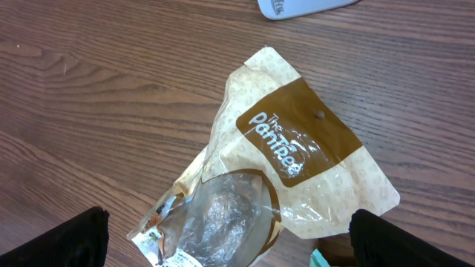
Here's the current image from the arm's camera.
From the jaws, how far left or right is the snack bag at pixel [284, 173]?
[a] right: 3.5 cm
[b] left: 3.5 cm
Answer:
a
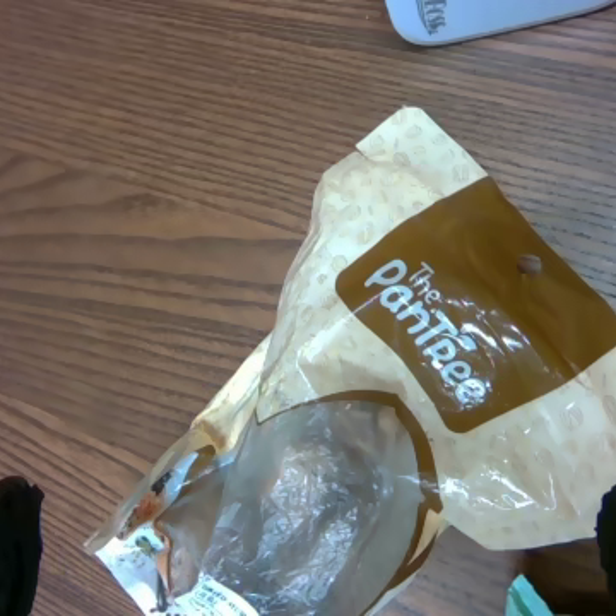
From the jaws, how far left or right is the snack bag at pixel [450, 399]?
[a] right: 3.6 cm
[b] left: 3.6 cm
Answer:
a
